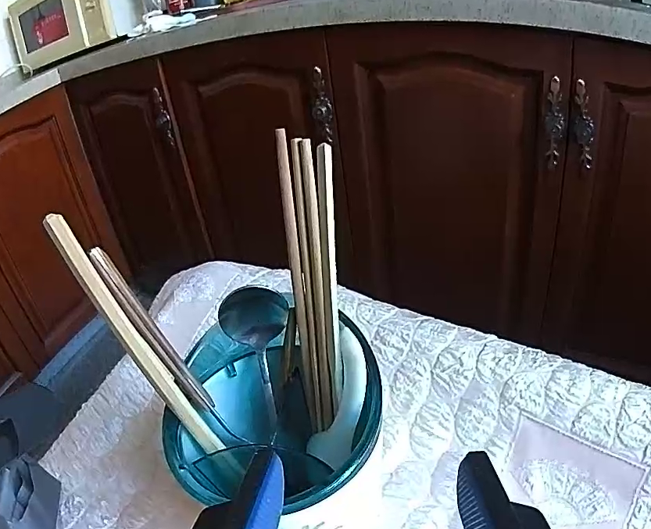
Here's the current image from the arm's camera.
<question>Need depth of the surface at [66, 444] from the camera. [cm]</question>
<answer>37.8 cm</answer>
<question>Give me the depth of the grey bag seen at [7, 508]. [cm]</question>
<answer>26.3 cm</answer>
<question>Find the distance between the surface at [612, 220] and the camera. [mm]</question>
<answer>691 mm</answer>
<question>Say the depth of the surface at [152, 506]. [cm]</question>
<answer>31.8 cm</answer>
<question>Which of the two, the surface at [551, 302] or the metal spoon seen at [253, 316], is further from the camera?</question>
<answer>The surface at [551, 302]</answer>
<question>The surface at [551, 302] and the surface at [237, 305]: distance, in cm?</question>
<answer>74.1 cm</answer>
